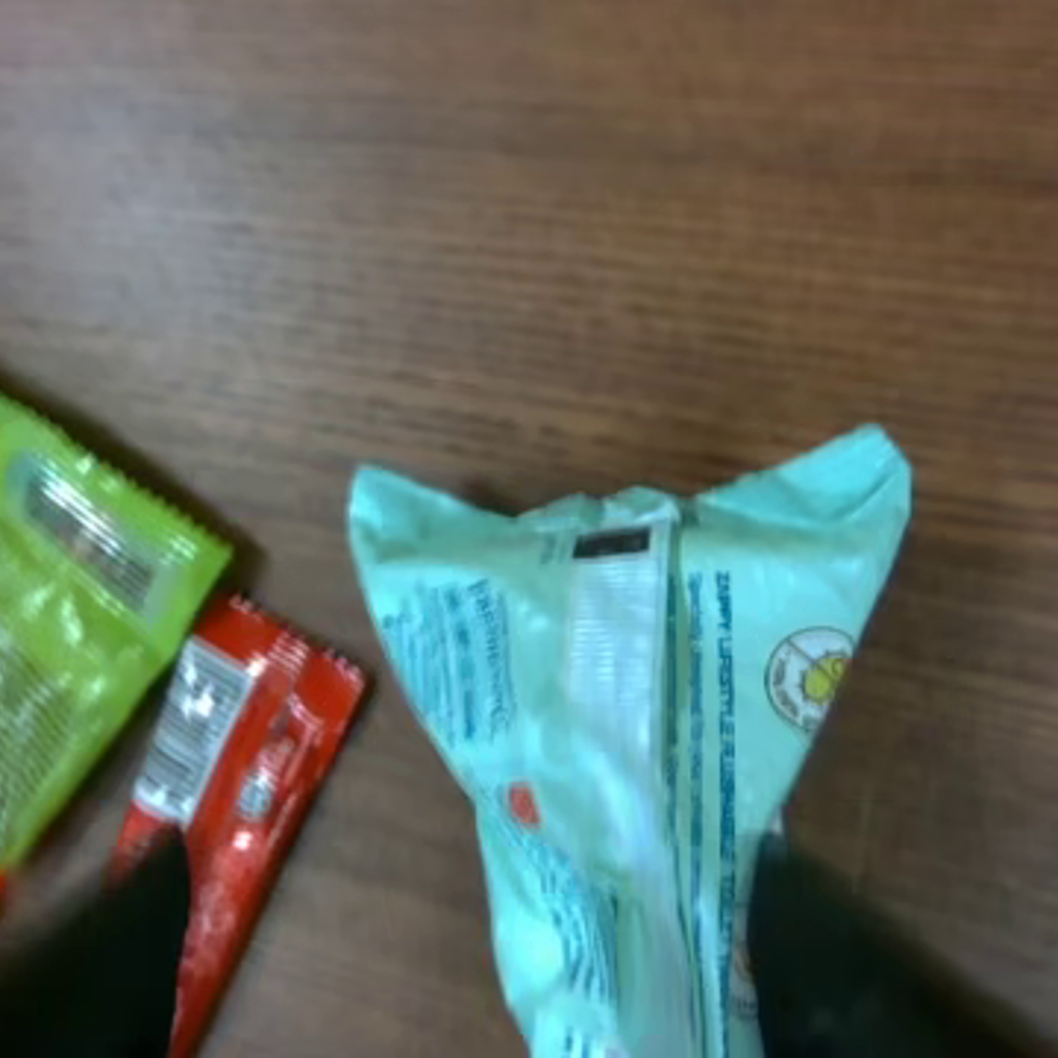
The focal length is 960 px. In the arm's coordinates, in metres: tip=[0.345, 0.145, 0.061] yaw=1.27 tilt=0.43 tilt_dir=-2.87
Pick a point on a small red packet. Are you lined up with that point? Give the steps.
Small red packet: pixel (263, 695)
Going straight down, the gripper lands at: (571, 700)
Error right in the image ≈ -0.056 m
Error up in the image ≈ -0.002 m
Image right, in the arm's axes = (cos(yaw), sin(yaw)) = (cos(1.27), sin(1.27)) = (0.296, 0.955)
Image up, in the arm's axes = (-sin(yaw), cos(yaw)) = (-0.955, 0.296)
Move = error right · image right + error up · image up = -0.056 · (0.296, 0.955) + (-0.002) · (-0.955, 0.296) = (-0.015, -0.054) m
Goal = tip + move = (0.345, 0.145) + (-0.015, -0.054) = (0.330, 0.091) m
Length of the move = √((-0.015)² + (-0.054)²) = 0.056 m
Lined up (within 0.02 m)? 0.056 ≥ 0.02, so no
